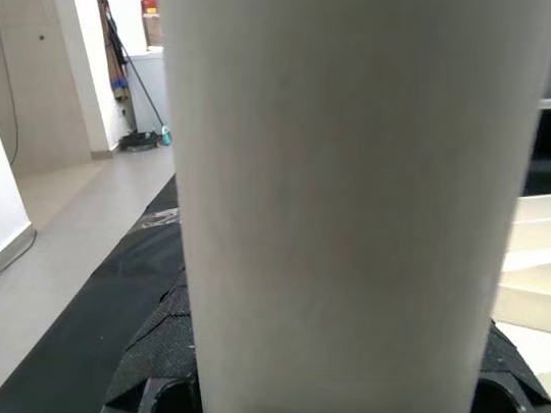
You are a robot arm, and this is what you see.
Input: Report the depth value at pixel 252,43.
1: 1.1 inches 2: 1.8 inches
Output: 2
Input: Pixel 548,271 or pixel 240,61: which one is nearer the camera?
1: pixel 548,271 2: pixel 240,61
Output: 2
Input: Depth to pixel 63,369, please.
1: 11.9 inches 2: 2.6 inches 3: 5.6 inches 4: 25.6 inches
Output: 1
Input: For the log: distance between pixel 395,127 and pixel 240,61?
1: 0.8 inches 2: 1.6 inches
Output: 1
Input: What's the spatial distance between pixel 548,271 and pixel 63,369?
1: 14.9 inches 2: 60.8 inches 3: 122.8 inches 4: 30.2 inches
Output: 1
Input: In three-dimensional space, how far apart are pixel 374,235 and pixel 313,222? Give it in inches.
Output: 0.3 inches.
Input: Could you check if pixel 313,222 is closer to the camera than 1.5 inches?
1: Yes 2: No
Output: 2
